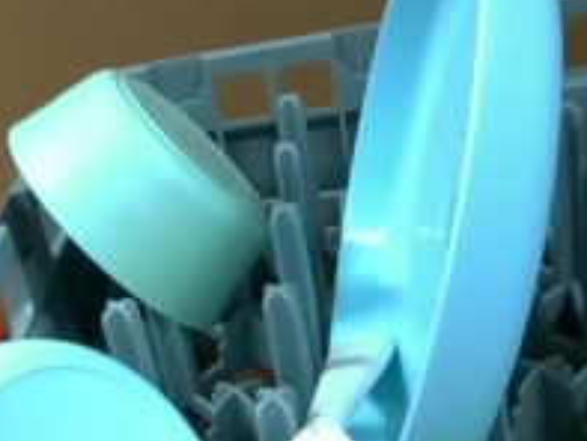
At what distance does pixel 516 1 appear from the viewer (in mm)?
209

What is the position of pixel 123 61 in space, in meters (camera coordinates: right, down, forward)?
(-0.107, -0.100, 0.598)

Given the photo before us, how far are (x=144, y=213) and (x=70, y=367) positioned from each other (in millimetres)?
125

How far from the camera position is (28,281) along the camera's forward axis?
0.361 m

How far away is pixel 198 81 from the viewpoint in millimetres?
498

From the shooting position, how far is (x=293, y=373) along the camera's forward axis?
1.171 ft

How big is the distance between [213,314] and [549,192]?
0.197 metres

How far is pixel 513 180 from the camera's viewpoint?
0.654ft

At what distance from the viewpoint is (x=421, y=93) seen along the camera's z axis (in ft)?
1.151

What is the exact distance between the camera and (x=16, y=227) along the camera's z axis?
1.184ft

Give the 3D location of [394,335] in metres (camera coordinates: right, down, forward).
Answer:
(0.032, 0.039, 0.340)

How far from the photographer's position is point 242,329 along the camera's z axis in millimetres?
398

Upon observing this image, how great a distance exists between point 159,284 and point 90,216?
36 mm

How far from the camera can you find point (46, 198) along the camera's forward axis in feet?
1.124

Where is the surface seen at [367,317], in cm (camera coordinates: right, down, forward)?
(2.5, 3.5, 36.0)

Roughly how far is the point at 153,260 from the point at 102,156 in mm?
42

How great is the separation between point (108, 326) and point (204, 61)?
0.189 meters
